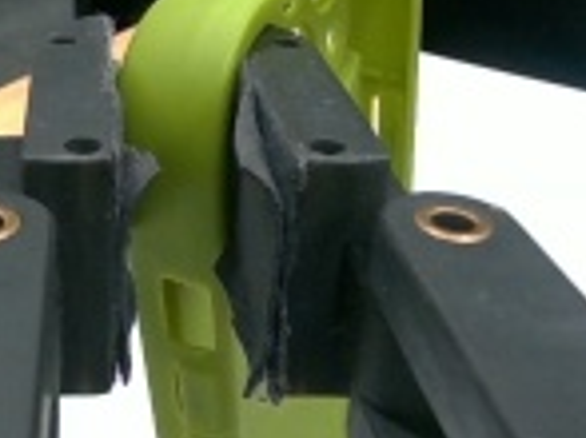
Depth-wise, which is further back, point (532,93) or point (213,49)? That would be point (532,93).
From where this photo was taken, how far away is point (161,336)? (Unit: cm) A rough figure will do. Around 11 centimetres.
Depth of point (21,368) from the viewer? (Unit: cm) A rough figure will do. It's 6 centimetres away.
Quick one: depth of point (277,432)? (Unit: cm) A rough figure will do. Its depth is about 16 centimetres.
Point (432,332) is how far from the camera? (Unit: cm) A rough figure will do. It's roughly 7 centimetres from the lens.
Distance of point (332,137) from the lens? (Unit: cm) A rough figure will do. Somewhere near 8 centimetres.
